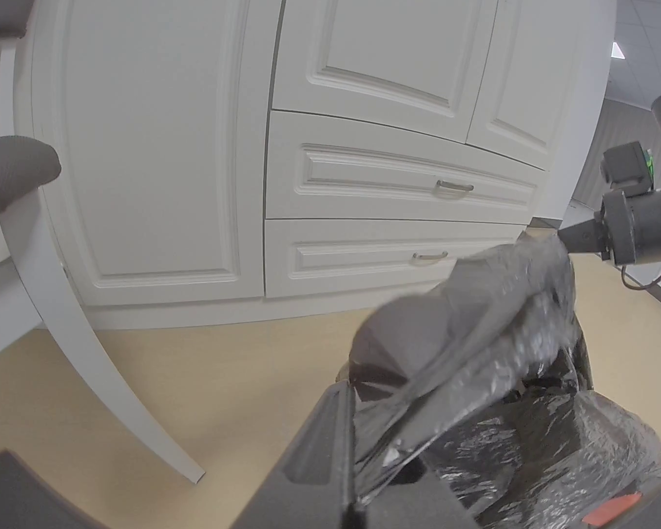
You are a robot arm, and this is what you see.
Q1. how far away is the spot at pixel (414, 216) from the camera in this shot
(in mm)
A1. 523 mm from the camera.

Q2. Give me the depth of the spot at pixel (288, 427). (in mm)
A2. Roughly 388 mm.

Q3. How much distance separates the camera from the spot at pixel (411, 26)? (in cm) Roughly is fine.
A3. The camera is 30 cm from the spot at pixel (411, 26).

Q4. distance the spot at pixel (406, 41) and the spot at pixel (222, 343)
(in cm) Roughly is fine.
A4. About 67 cm apart.

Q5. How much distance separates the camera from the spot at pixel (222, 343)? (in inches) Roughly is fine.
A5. Somewhere near 20 in.

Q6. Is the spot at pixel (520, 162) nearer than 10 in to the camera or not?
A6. no

